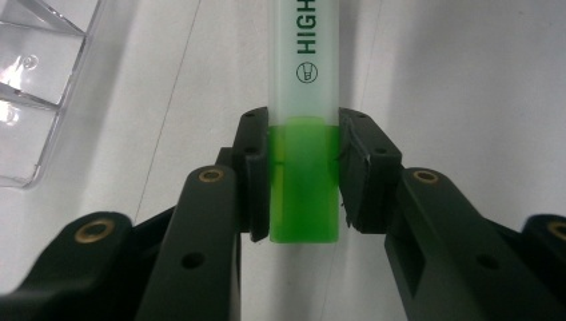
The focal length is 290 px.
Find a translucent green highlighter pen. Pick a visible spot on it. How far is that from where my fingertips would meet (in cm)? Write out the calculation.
Where the fingertips would meet: pixel (295, 148), depth: about 10.8 cm
Translucent green highlighter pen: pixel (303, 50), depth: about 8.8 cm
Ahead = object depth - fingertip depth = 8.8 - 10.8 = -2.0 cm
Right of the fingertips: about 0.2 cm
Down from the fingertips: about -2.9 cm
Total distance = sqrt(ahead^2 + right^2 + down^2) = sqrt((-2.0)^2 + 0.2^2 + (-2.9)^2) = 3.5 cm
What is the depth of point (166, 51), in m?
0.150
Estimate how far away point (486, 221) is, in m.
0.063
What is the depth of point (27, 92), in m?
0.154
